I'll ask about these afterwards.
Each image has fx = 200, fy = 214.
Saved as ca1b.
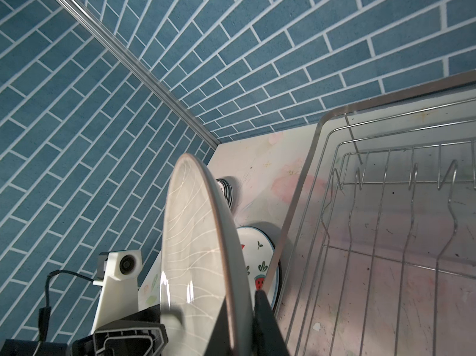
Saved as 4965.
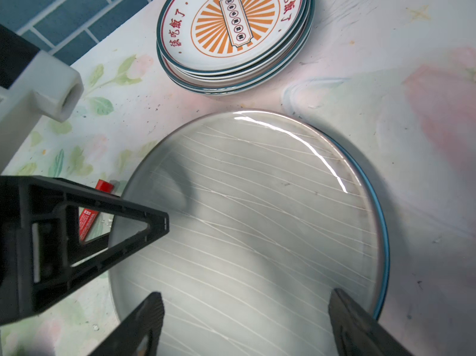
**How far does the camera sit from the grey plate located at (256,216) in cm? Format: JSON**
{"result_cm": 18.6}

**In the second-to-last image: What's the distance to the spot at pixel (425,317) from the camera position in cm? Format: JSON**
{"result_cm": 21.4}

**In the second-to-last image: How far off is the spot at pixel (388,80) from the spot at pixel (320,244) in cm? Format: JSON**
{"result_cm": 32.8}

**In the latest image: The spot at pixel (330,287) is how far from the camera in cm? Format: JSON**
{"result_cm": 15.9}

